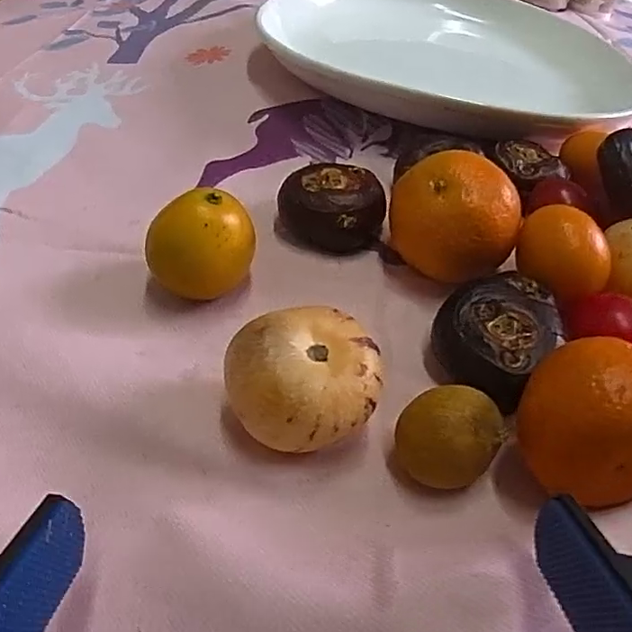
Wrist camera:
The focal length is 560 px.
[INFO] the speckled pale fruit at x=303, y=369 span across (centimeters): 4.0
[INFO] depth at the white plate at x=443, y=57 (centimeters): 33.7
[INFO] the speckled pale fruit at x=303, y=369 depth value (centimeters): 13.5
